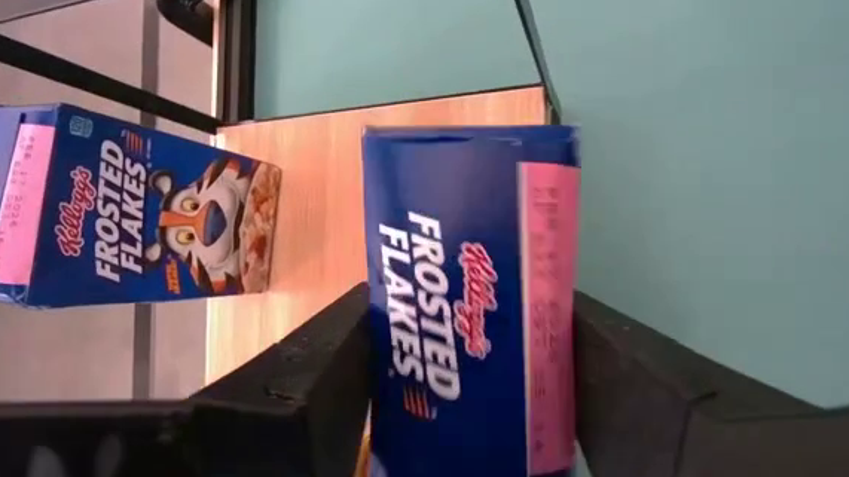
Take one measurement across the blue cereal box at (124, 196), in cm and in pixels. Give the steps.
True span: about 7.0 cm
Edges: (108, 302), (136, 124)
Span in the image = sqrt((136 - 108)^2 + (302 - 124)^2) = 180 px
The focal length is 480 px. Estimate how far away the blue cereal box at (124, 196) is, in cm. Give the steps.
Depth = focal length * true span / span in the image = 480 * 7.0 / 180 = 18.7 cm
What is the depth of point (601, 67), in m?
0.257
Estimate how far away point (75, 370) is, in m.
1.600
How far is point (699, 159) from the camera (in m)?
0.237
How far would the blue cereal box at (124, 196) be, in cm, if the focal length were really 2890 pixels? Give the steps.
Depth = focal length * true span / span in the image = 2890 * 7.0 / 180 = 112.4 cm
